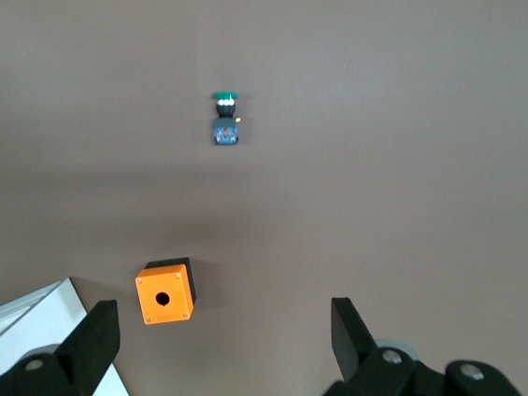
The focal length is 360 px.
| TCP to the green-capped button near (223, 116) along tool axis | 16 in |
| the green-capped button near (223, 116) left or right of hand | Left |
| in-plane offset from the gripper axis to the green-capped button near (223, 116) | 1 in left / 4 in up |
